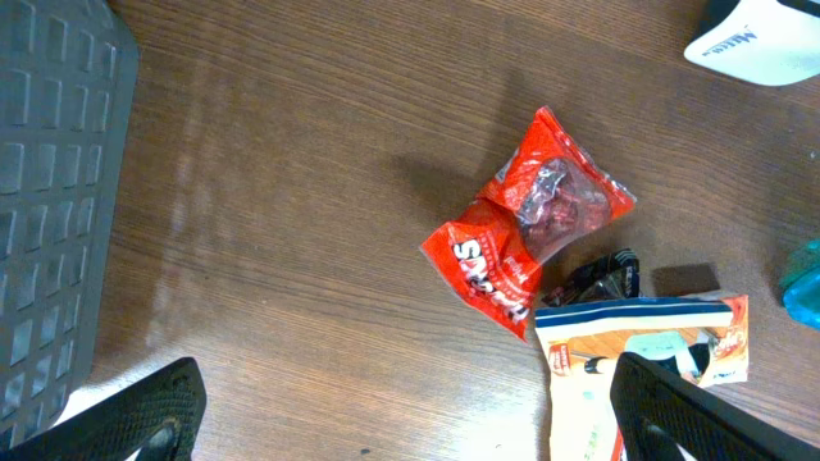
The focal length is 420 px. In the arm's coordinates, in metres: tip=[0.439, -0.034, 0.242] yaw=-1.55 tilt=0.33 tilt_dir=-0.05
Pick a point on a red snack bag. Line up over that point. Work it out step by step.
Red snack bag: at (551, 199)
Spot straight below the gripper: (402, 234)
Gap right in the picture ≈ 0.111 m
Gap up in the picture ≈ 0.031 m
Picture right, in the arm's axes = (cos(yaw), sin(yaw)) = (cos(-1.55), sin(-1.55)) = (0.021, -1.000)
Picture up, in the arm's axes = (-sin(yaw), cos(yaw)) = (1.000, 0.021)
Move = gap right × picture right + gap up × picture up = 0.111 × (0.021, -1.000) + 0.031 × (1.000, 0.021) = (0.033, -0.110) m
New position = tip + move = (0.439, -0.034) + (0.033, -0.110) = (0.472, -0.144) m
Distance to move = √(0.033² + (-0.110)²) = 0.115 m
Lined up before the move (within 0.02 m)? 0.115 ≥ 0.02, so no
